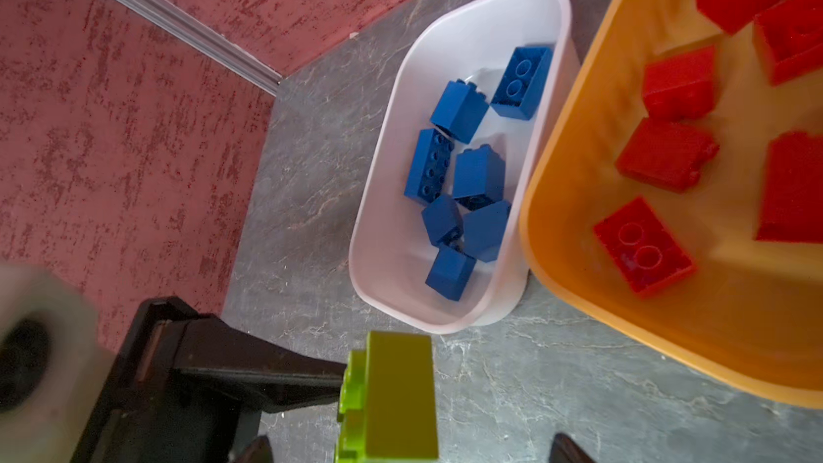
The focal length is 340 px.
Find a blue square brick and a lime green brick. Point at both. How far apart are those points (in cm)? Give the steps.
Blue square brick: at (482, 167), depth ≈ 27.2 cm
Lime green brick: at (386, 445), depth ≈ 8.6 cm
Offset across the image ≈ 13.7 cm
Depth offset = 27.2 − 8.6 = 18.6 cm
Distance = √(offset across the image² + depth offset²) = √(13.7² + 18.6²) = 23.1 cm
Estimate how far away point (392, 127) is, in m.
0.326
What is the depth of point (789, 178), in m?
0.149
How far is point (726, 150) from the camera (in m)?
0.191
